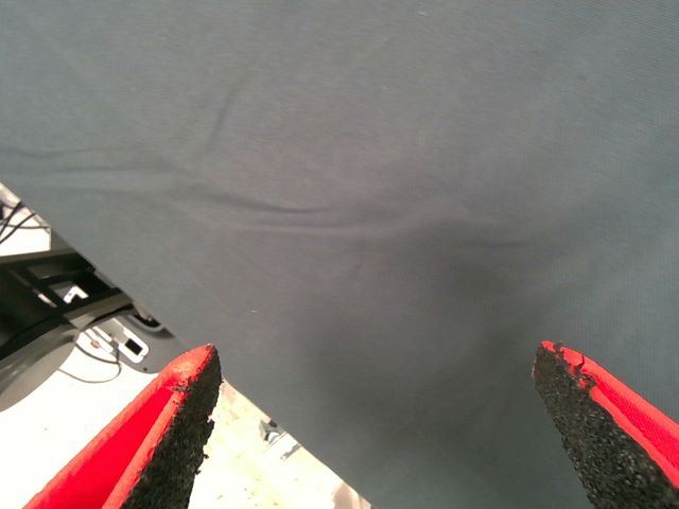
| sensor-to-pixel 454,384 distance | 177 millimeters |
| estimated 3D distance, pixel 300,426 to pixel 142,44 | 179 millimeters |
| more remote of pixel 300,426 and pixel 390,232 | pixel 300,426 |
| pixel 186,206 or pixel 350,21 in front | pixel 350,21 |
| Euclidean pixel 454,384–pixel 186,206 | 139 millimeters |
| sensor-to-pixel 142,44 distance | 157 millimeters |
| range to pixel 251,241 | 174 millimeters |
